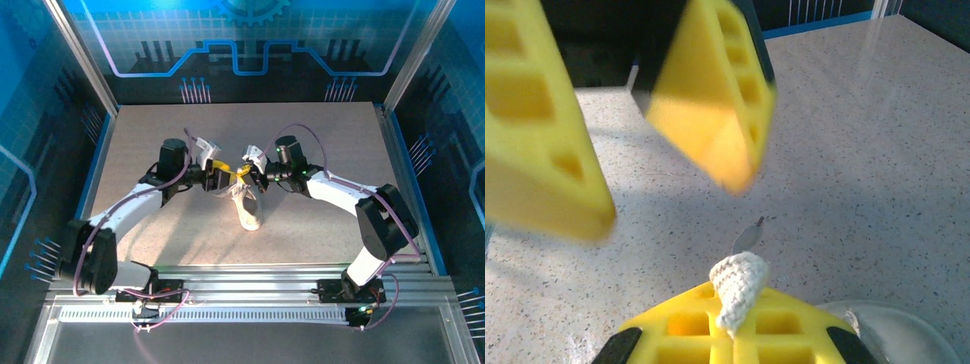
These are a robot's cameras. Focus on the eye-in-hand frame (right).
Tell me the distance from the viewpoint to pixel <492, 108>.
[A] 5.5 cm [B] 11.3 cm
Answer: [A] 5.5 cm
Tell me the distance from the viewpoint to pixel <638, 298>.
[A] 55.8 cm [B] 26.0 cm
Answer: [B] 26.0 cm
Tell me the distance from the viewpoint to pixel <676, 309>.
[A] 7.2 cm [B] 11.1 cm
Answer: [A] 7.2 cm
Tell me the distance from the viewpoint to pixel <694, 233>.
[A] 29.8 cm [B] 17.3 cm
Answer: [A] 29.8 cm
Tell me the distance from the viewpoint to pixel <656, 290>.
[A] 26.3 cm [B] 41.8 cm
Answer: [A] 26.3 cm
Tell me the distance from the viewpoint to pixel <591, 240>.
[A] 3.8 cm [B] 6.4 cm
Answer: [B] 6.4 cm
